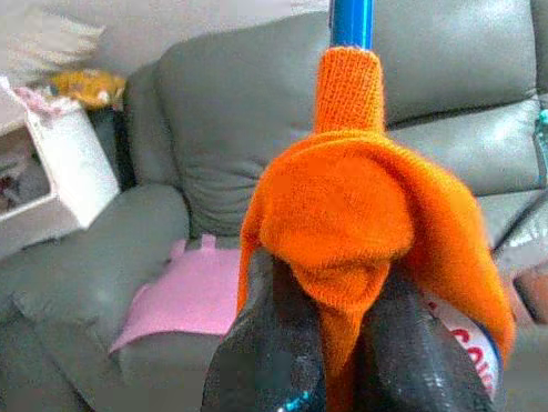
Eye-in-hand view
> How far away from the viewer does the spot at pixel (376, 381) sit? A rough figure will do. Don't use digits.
Six centimetres
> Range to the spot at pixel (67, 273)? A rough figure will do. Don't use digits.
Ninety-three centimetres
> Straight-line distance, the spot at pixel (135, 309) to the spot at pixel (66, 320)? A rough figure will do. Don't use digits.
Thirteen centimetres
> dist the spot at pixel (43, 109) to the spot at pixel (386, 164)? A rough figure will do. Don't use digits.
One hundred eleven centimetres
